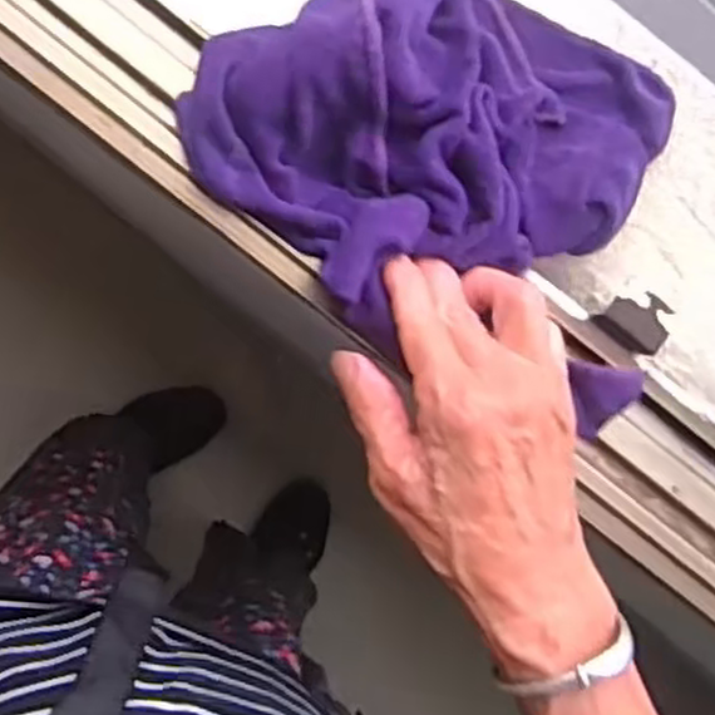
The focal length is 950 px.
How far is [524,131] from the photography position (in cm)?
41.8

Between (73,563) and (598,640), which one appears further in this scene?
(73,563)

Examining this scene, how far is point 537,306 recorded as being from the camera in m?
0.385

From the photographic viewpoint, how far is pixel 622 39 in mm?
453

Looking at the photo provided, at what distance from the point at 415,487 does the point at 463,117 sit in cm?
15.7

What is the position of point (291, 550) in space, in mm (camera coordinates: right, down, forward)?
(-83, 236, 1232)

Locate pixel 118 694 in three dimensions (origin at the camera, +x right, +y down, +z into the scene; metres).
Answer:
(-0.091, 0.126, 0.381)

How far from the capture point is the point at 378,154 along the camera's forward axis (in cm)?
40.3

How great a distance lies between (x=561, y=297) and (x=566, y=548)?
128mm

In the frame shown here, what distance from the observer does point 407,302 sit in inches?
15.21

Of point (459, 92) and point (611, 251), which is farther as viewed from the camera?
point (611, 251)

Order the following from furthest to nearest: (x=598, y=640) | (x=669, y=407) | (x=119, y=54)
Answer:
1. (x=669, y=407)
2. (x=119, y=54)
3. (x=598, y=640)

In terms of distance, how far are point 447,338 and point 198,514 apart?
3.034 ft

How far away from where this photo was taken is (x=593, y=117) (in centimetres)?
43.4

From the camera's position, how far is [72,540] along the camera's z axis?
565 millimetres

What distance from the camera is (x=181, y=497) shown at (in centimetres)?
125.1

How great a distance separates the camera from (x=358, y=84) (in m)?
0.376

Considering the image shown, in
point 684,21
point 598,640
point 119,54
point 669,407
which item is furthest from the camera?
point 684,21

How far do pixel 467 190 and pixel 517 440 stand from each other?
0.368ft

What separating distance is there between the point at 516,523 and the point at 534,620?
0.034 meters

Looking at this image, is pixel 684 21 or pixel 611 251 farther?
pixel 684 21

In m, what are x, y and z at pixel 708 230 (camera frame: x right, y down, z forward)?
(0.171, -0.063, 0.465)

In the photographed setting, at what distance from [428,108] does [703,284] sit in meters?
0.166
